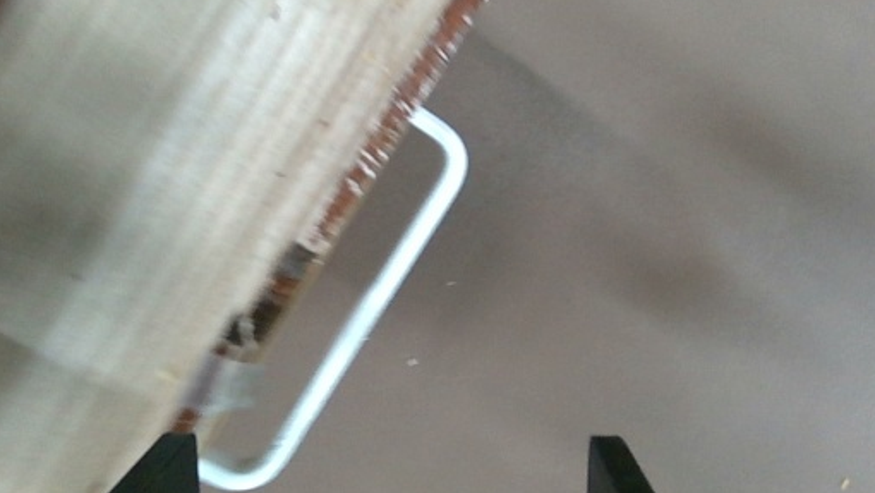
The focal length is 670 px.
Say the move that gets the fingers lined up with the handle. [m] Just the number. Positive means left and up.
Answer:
[+0.073, -0.047]
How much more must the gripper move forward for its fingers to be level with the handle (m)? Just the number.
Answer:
0.095
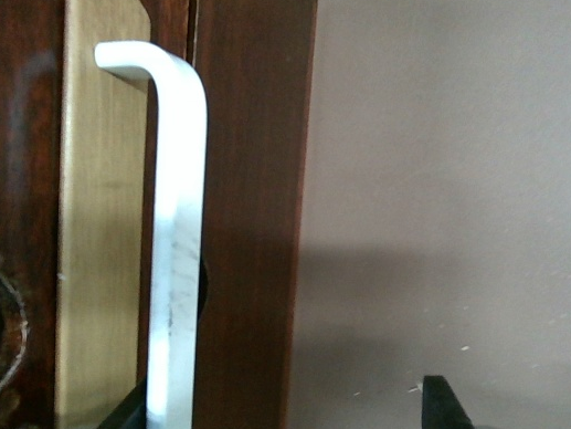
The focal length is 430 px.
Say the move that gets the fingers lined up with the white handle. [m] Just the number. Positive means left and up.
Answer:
[+0.042, +0.115]
